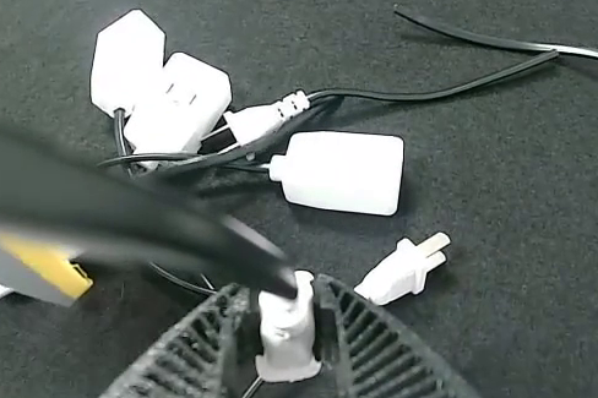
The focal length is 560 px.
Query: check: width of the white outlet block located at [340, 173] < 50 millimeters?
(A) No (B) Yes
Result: B
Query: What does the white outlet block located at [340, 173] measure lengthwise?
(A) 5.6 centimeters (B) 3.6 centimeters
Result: A
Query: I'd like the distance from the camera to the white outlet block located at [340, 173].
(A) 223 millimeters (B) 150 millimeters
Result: A
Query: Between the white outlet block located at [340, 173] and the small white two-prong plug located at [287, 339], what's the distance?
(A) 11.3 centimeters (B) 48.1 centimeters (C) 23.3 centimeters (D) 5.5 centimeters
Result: A
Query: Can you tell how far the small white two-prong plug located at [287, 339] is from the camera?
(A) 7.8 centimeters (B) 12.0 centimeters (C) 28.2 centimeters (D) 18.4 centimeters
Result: B
